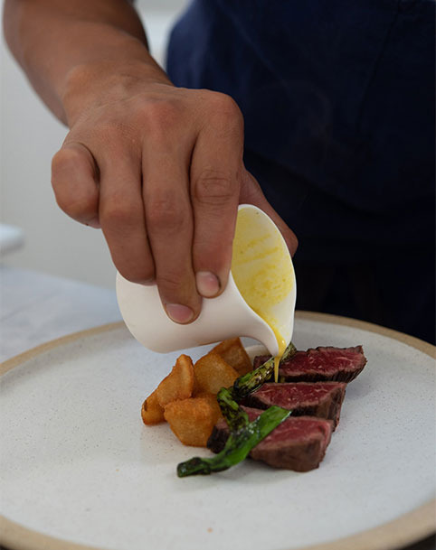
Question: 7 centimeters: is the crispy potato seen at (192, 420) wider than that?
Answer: no

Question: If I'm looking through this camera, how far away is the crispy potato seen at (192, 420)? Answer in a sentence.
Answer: From the viewpoint of this photo, the crispy potato seen at (192, 420) is 57.3 centimeters away.

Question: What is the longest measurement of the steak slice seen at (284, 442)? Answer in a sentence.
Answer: In the real world, the longest dimension of the steak slice seen at (284, 442) is about 6.2 centimeters.

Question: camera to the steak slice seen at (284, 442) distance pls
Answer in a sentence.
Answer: Judging by eye, the steak slice seen at (284, 442) is 54.9 centimeters from the camera.

